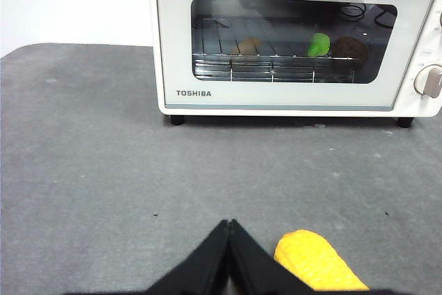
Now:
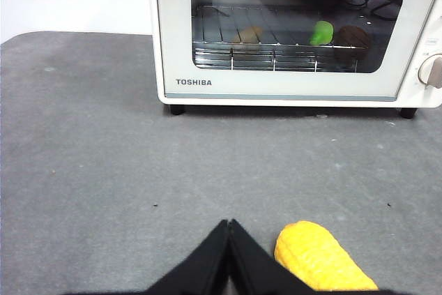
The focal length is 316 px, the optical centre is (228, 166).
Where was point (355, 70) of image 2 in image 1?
[352, 80]
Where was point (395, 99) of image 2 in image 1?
[392, 109]
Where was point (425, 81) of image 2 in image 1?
[421, 91]
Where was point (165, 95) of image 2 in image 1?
[165, 106]
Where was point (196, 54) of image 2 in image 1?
[196, 66]
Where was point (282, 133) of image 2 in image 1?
[280, 143]
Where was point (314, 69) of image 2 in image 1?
[312, 79]
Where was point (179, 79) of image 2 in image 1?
[179, 91]
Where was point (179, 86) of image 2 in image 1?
[179, 97]
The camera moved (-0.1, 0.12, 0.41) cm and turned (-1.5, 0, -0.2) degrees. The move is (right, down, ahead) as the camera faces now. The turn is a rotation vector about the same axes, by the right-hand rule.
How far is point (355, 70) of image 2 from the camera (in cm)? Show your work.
In image 1: (352, 80)
Lens distortion: small
Without the rotation = (352, 80) rotated by (1.5, 0, 0.2) degrees = (353, 71)
Parallax in x = 353 − 355 = -2 px, too small to triangulate
Depth ≈ 38.7 cm
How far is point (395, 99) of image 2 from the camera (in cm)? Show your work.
In image 1: (392, 109)
Lens distortion: small
Without the rotation = (392, 109) rotated by (1.5, 0, 0.2) degrees = (393, 101)
Parallax in x = 393 − 395 = -2 px, too small to triangulate
Depth ≈ 40.9 cm
